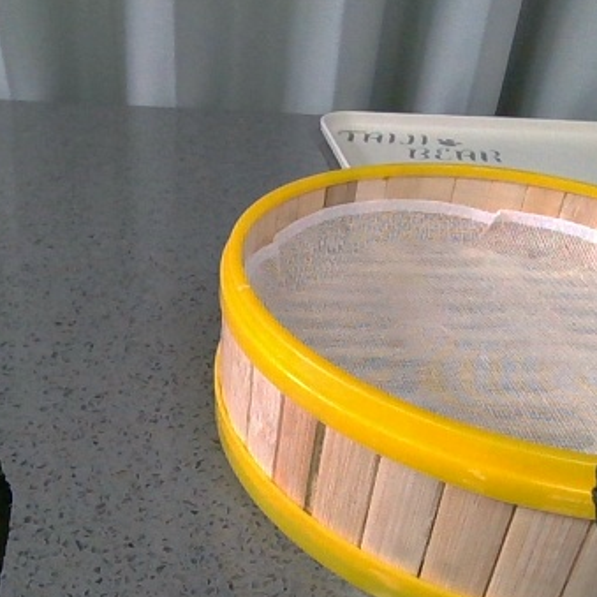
How far above or below the gripper's pointing line is the steamer basket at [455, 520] in the wrist camera image? I need it in centimetres. A rough figure will do. Roughly 6 cm down.
Is the steamer basket right of the gripper or left of it? Looks like right.
How far is it, along the gripper's heading, from the fingertips to the steamer basket? I need it in centimetres. A rough figure will do. 6 cm ahead.
